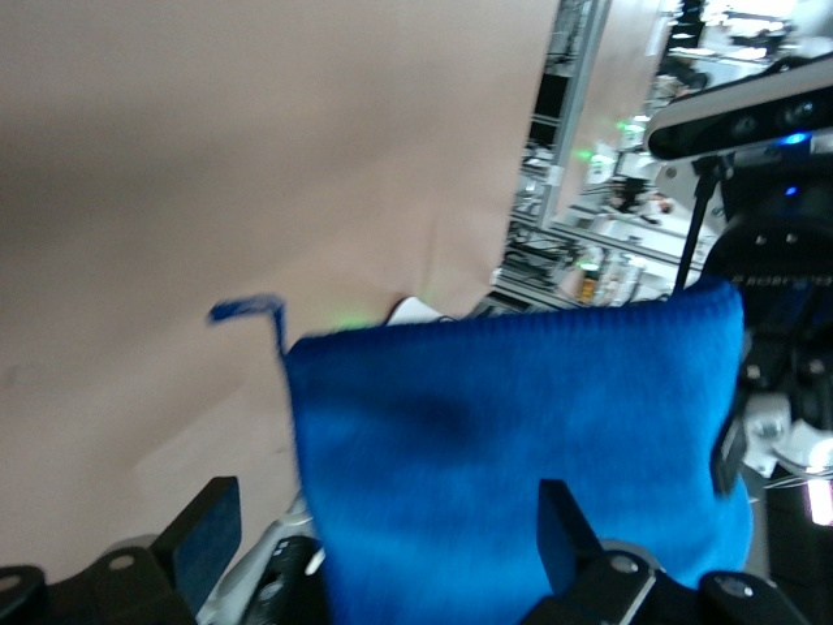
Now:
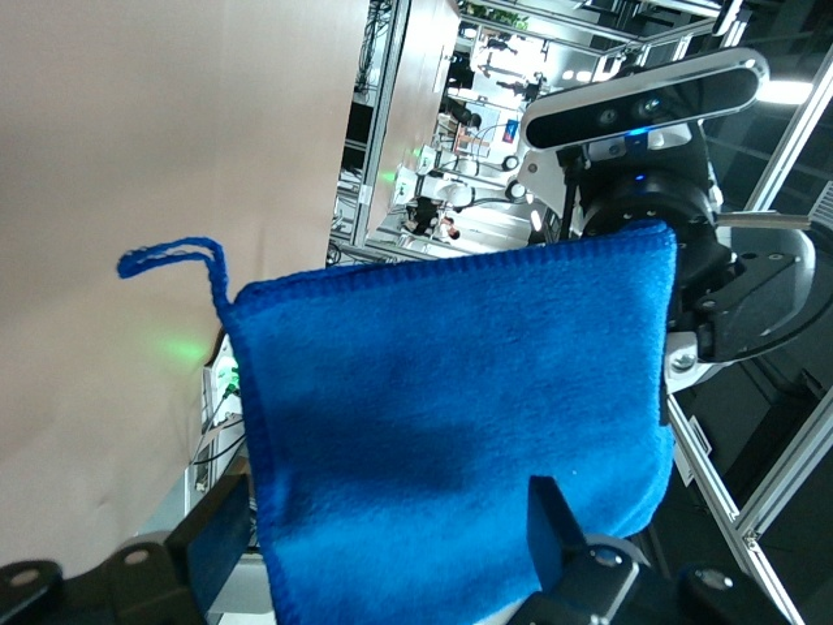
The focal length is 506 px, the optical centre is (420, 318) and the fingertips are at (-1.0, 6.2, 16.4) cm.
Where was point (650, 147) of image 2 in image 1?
[813, 151]
